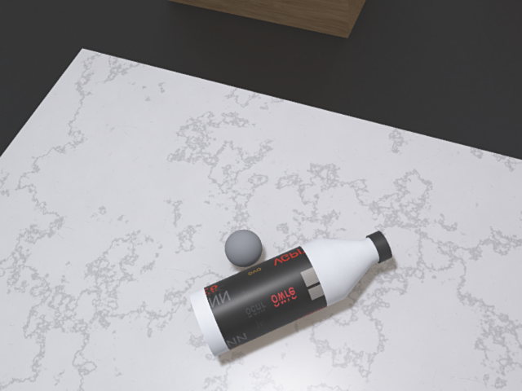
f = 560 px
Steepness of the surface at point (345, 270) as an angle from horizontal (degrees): 44 degrees
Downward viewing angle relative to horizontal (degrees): 59 degrees
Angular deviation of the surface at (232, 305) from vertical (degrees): 77 degrees
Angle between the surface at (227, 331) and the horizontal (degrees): 48 degrees
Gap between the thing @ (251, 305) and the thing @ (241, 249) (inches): 0.5 inches
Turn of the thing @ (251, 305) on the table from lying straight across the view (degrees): 22 degrees
